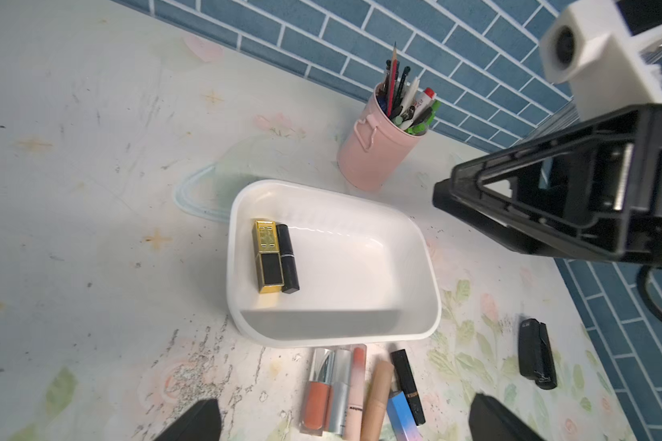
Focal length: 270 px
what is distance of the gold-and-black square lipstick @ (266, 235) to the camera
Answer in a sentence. The camera sees the gold-and-black square lipstick @ (266, 235) at a depth of 12 in.
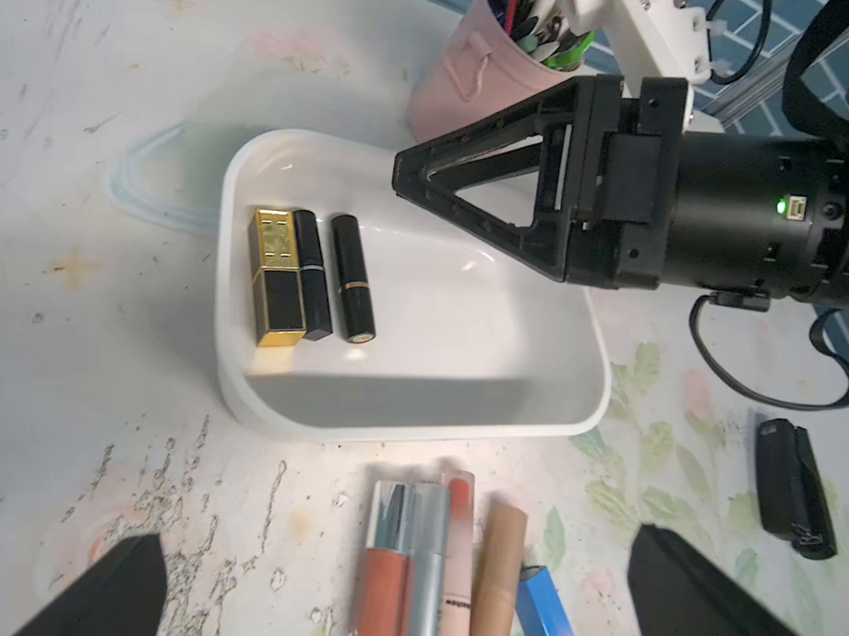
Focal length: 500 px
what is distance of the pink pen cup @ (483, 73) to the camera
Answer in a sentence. The camera sees the pink pen cup @ (483, 73) at a depth of 14 in.
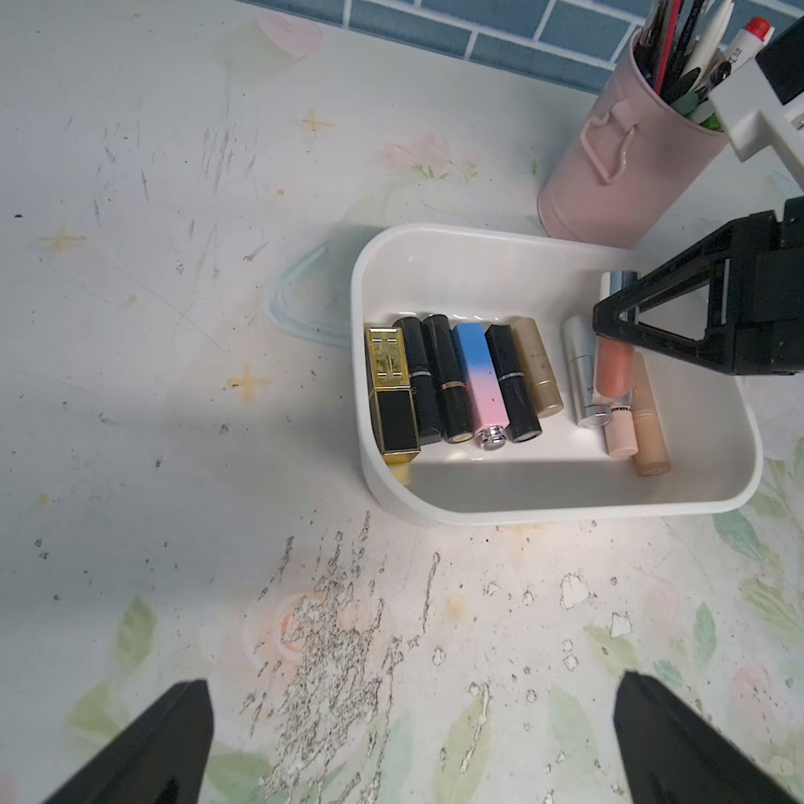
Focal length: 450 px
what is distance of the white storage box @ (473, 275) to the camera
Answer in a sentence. The camera sees the white storage box @ (473, 275) at a depth of 12 in.
